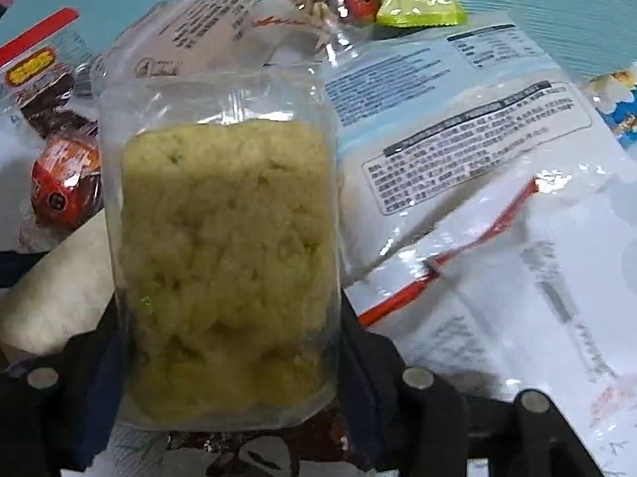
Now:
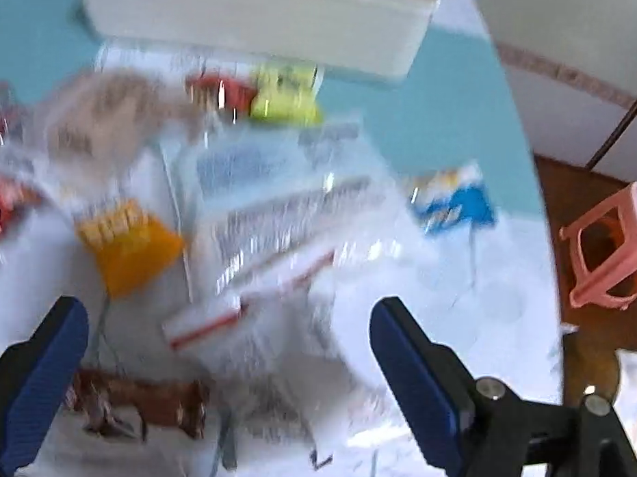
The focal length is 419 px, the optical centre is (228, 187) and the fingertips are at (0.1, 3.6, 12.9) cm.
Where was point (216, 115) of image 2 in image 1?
[336, 25]
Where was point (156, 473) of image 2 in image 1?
out of view
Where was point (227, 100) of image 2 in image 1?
[346, 5]
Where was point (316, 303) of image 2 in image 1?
[534, 250]
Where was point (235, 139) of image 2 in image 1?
[367, 50]
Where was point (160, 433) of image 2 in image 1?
[317, 470]
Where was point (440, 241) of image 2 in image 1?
[636, 157]
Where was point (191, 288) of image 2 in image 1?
[348, 260]
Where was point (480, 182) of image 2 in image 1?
out of view
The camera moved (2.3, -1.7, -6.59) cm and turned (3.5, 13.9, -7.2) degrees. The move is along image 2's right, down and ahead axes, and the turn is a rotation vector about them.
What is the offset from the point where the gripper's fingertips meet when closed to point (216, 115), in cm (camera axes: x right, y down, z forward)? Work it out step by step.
In image 1: (336, 25)
Lens distortion: too large to triangulate
Depth by eye ~ 26.8 cm
Right of the camera = (x - centre x) * depth / focal length = (216 - 228) * 26.8 / 419 = -0.8 cm
Down from the camera = (y - centre y) * depth / focal length = (115 - 187) * 26.8 / 419 = -4.6 cm
Offset = (right, down, depth) - fingertips = (-0.8, -4.6, 26.8) - (0.1, 3.6, 12.9) = (-0.9, -8.2, 13.9) cm
Would closing now pinch that exact spot? no
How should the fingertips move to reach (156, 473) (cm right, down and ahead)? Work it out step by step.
In image 1: out of view, so can't triangulate
Depth by eye ~ 17.7 cm
Right of the camera ~ -3.7 cm
Down from the camera ~ 14.8 cm
Offset = (right, down, depth) - fingertips = (-3.7, 14.8, 17.7) - (0.1, 3.6, 12.9) = (-3.8, 11.2, 4.8) cm
Would closing now pinch that exact spot? no
